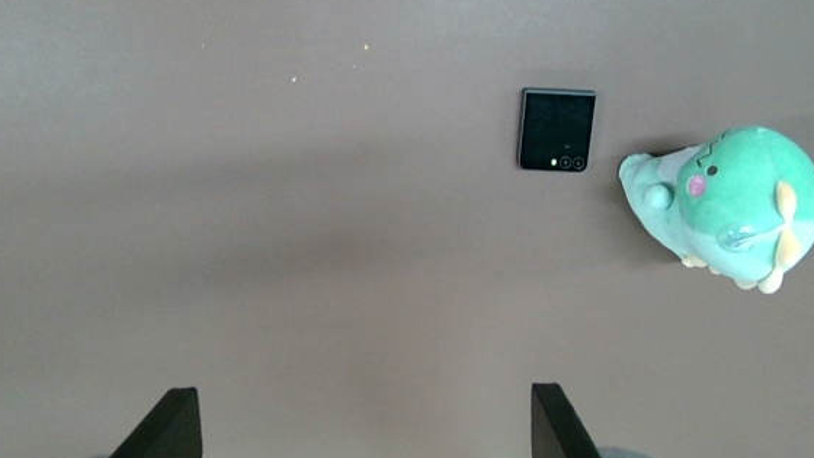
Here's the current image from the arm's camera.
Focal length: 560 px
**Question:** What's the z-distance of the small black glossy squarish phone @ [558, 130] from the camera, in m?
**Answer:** 0.572 m

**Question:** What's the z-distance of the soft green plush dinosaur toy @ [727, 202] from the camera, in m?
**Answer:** 0.428 m

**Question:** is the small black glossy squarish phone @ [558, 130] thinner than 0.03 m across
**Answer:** no

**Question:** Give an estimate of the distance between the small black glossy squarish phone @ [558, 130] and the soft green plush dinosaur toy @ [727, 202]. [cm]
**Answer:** 18.4 cm

